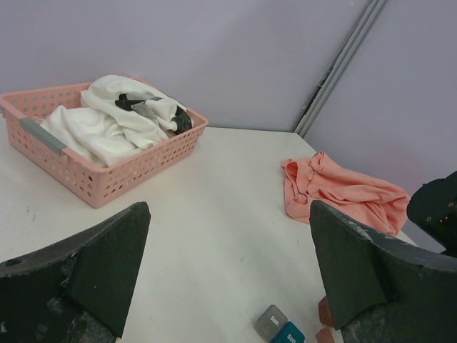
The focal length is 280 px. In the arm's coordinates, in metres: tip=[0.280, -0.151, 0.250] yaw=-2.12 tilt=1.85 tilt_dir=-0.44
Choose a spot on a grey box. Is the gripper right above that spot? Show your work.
Grey box: pixel (272, 321)
Where the gripper would land: below the image
Offset right in the image ≈ 0.140 m
Offset up in the image ≈ 0.076 m
Image right, in the arm's axes = (cos(yaw), sin(yaw)) = (cos(-2.12), sin(-2.12)) = (-0.522, -0.853)
Image up, in the arm's axes = (-sin(yaw), cos(yaw)) = (0.853, -0.522)
Move = offset right × image right + offset up × image up = 0.140 × (-0.522, -0.853) + 0.076 × (0.853, -0.522) = (-0.008, -0.159) m
New position = tip + move = (0.280, -0.151) + (-0.008, -0.159) = (0.272, -0.310) m
Length of the move = √((-0.008)² + (-0.159)²) = 0.159 m
Lined up (within 0.02 m)? 0.159 ≥ 0.02, so no
